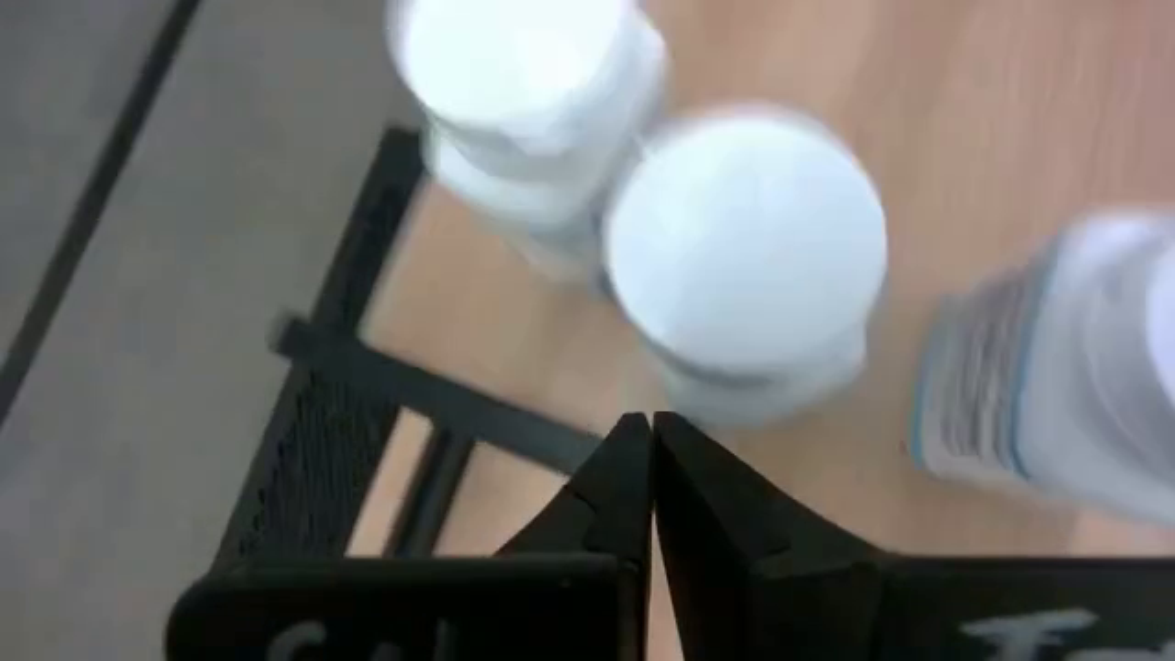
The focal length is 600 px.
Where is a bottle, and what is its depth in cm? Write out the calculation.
Position in the image: (744, 221)
Edges: (631, 319), (878, 196)
Size in pixels = sqrt((878 - 631)**2 + (319 - 196)**2) = 276 px
Real size ~ 4.0 cm
Distance = focal length * real size / size in pixels = 600 * 4.0 / 276 = 8.7 cm
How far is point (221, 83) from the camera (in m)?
1.352
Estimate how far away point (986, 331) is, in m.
0.117
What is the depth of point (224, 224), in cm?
129.1
